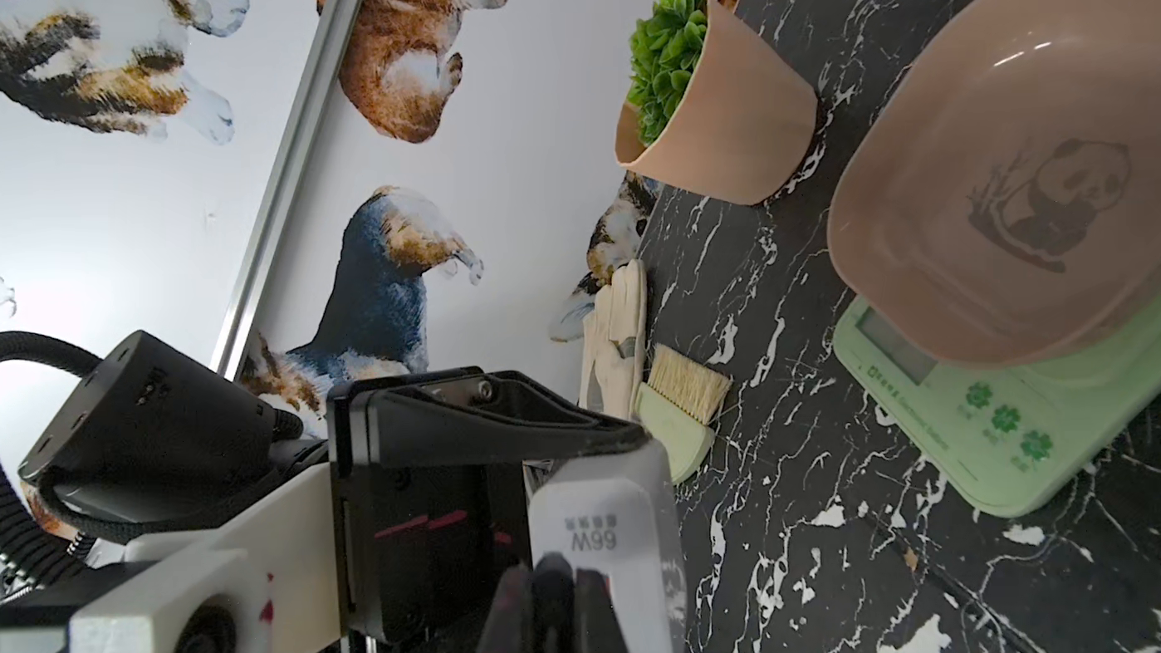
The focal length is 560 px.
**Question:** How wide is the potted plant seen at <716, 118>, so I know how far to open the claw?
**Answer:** 16.2 centimeters.

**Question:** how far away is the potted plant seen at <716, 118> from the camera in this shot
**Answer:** 40.4 centimeters.

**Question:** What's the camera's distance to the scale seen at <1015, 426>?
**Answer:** 23.0 centimeters.

